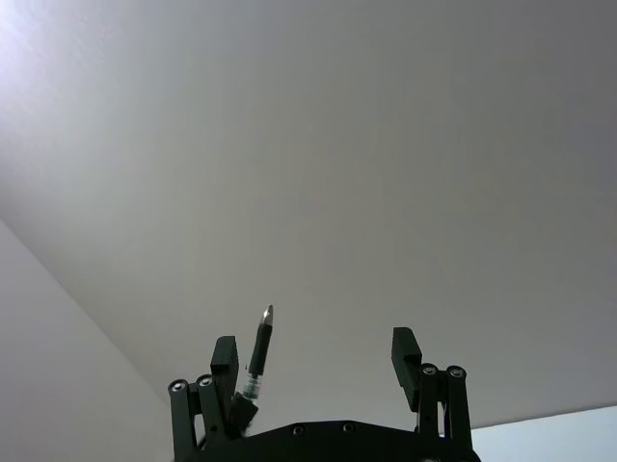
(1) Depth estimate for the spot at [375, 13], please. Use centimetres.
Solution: 27.7 cm
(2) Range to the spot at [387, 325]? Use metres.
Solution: 0.427 m
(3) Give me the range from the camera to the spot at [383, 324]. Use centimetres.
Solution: 42.9 cm
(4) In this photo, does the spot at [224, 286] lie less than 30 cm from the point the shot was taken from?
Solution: Nope
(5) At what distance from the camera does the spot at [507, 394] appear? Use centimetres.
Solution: 39.0 cm
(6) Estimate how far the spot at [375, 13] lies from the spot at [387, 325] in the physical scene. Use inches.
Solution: 12.2 in
